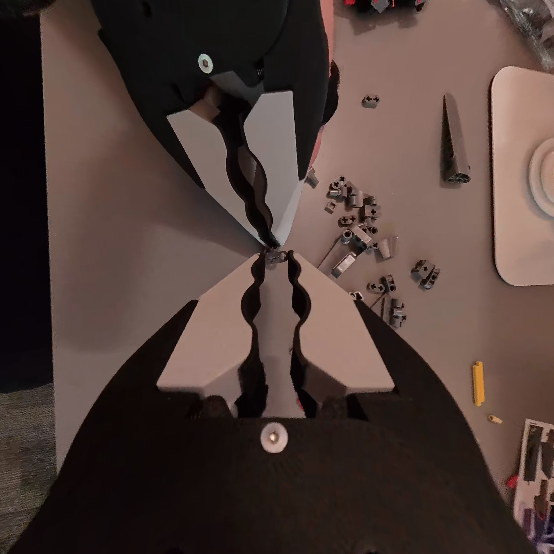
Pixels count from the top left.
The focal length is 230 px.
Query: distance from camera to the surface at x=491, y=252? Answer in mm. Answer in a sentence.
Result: Relative to the camera, the surface at x=491, y=252 sits at a depth of 239 millimetres.
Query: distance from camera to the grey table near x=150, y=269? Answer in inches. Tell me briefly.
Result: The depth of the grey table near x=150, y=269 is 6.7 inches.
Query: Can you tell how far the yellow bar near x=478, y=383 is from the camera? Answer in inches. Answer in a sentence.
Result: Measured from the camera, the yellow bar near x=478, y=383 is 9.0 inches away.
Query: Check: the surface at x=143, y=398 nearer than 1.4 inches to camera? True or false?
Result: false
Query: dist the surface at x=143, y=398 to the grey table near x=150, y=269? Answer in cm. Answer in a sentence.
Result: A straight line from the surface at x=143, y=398 to the grey table near x=150, y=269 would be 13.0 centimetres long.
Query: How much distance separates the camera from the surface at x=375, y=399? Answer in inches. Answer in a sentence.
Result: The distance from the camera to the surface at x=375, y=399 is 2.4 inches.
